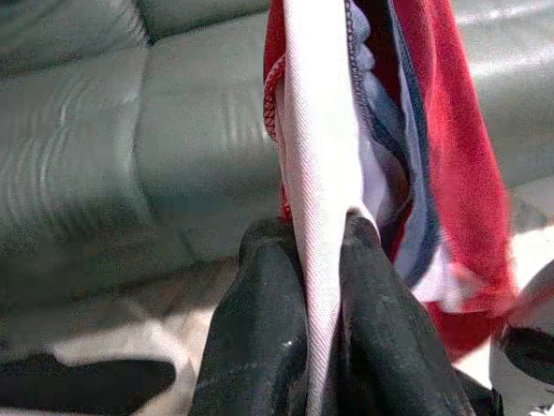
Looking through the camera, the spot at pixel column 419, row 115 is about 15.1 centimetres away.
The z-distance from the camera to the spot at pixel column 107, row 291 is 83.3 centimetres.
The Euclidean distance from the spot at pixel column 107, row 291 to the spot at pixel column 69, row 210 measures 31.8 centimetres.
The range offset of the spot at pixel column 69, row 210 beyond the spot at pixel column 420, row 82 is 42.0 centimetres.
The additional distance from the camera to the spot at pixel column 7, row 15, beyond the spot at pixel column 102, row 199, is 24.0 centimetres.
